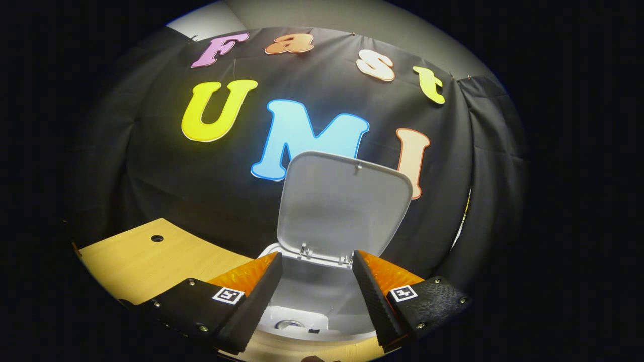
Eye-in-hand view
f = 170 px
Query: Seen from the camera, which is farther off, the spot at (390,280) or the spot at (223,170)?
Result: the spot at (223,170)
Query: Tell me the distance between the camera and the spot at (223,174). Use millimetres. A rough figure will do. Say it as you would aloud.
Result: four hundred sixty-five millimetres
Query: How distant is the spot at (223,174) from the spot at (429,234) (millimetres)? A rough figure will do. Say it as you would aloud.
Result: eight hundred fifty millimetres
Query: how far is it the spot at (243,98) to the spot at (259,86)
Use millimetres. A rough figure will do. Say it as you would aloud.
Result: seventy-five millimetres
